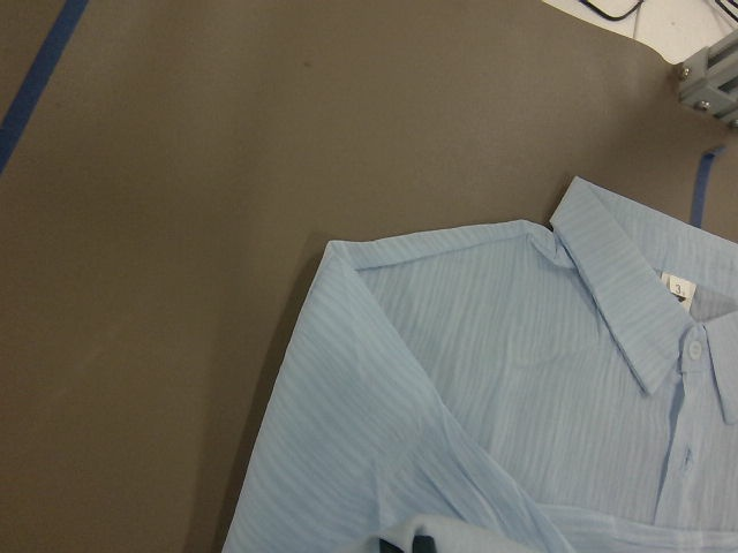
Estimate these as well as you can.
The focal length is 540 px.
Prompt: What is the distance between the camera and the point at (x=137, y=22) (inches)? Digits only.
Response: 11.1

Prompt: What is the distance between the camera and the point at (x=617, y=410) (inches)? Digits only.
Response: 12.5

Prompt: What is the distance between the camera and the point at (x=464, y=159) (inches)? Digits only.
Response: 12.7

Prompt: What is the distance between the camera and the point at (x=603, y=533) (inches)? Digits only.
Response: 11.7

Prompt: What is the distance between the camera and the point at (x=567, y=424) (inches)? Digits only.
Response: 12.0

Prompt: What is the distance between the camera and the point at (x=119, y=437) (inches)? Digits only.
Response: 9.4

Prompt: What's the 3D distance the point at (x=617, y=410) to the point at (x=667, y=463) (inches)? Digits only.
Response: 1.8

